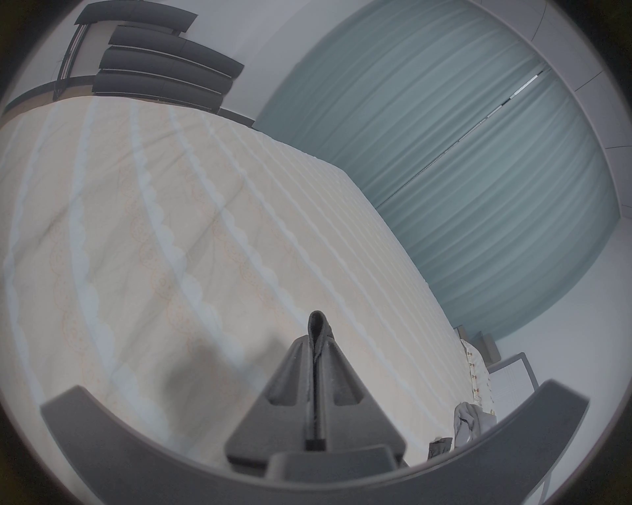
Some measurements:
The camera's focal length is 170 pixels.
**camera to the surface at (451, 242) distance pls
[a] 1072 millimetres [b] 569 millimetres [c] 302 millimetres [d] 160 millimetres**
[a] 1072 millimetres

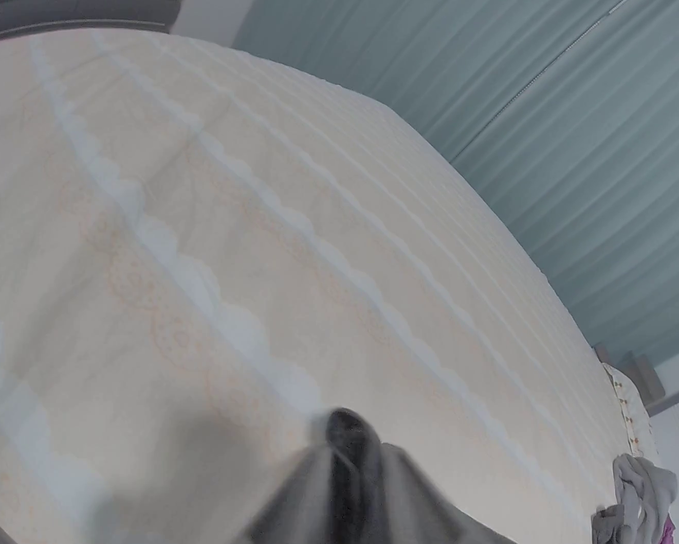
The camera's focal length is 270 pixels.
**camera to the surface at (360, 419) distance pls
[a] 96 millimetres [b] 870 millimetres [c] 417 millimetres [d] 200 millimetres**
[a] 96 millimetres

